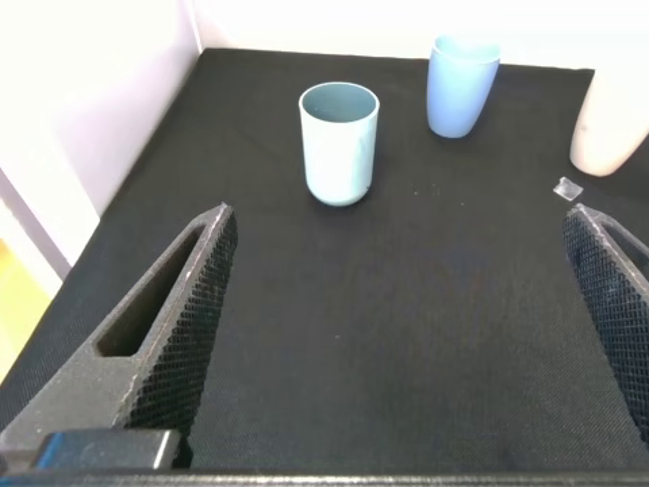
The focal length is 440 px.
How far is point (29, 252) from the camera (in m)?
0.452
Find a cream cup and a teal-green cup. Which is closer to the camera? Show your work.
Cream cup: at (621, 122), depth ≈ 43.3 cm
Teal-green cup: at (340, 142), depth ≈ 37.6 cm
Comparison: 37.6 < 43.3
Closer: teal-green cup
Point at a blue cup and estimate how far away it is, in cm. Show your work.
Pixel: (460, 85)
Edge pixels: (453, 137), (468, 35)
Apparent span = √((468 - 453)² + (137 - 35)²) = 103 px
Actual span ≈ 11.3 cm
Depth = focal length · actual span / apparent span = 440 · 11.3 / 103 = 48.3 cm
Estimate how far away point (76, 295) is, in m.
0.360
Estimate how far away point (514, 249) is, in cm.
41.0
